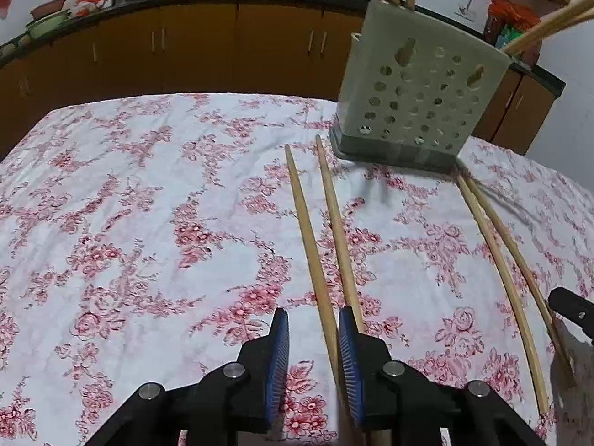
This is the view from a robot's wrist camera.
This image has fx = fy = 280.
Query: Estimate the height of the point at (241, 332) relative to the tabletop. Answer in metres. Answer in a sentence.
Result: Its height is 0.000 meters.
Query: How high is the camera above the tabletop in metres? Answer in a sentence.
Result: The camera is at 0.138 meters.
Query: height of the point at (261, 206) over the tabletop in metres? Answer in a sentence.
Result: Its height is 0.000 meters.
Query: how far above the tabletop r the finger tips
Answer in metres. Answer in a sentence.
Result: The drop is 0.016 meters.
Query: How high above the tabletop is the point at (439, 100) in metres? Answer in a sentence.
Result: Its height is 0.076 meters.
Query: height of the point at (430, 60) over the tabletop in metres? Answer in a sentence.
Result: It's 0.110 meters up.
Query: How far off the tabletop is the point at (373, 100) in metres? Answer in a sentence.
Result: Its height is 0.060 meters.
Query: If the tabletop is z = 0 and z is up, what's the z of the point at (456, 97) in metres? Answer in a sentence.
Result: It's 0.085 meters up.
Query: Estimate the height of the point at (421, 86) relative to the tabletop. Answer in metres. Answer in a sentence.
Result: Its height is 0.085 meters.
